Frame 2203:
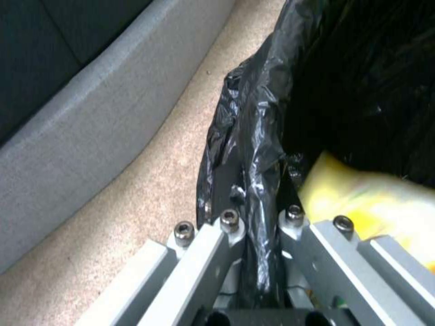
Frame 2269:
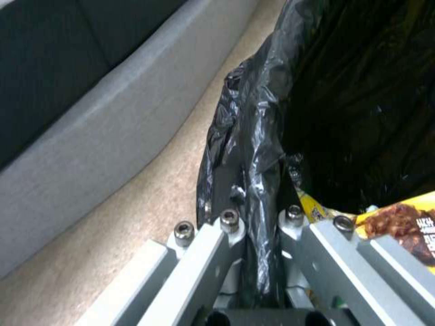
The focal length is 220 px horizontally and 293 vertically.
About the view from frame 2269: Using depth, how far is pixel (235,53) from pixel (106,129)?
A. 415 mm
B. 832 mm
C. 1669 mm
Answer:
A.
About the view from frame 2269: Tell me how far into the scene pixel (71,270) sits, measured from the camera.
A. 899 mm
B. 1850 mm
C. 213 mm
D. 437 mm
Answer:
D.
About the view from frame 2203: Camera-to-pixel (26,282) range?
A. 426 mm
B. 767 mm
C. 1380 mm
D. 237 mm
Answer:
A.
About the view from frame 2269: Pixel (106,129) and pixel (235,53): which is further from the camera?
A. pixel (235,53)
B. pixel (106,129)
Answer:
A.
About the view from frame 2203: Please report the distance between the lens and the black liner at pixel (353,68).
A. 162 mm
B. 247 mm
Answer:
A.
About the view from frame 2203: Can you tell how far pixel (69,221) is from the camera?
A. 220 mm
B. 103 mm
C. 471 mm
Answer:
C.
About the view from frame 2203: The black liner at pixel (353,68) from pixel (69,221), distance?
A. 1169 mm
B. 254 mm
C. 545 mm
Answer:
C.
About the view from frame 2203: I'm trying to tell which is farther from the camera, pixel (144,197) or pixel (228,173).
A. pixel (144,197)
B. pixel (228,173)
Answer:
A.
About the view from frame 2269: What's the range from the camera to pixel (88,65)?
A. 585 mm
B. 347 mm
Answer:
B.
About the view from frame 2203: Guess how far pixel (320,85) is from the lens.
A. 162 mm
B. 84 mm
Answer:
A.
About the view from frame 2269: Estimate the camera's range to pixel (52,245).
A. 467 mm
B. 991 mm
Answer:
A.
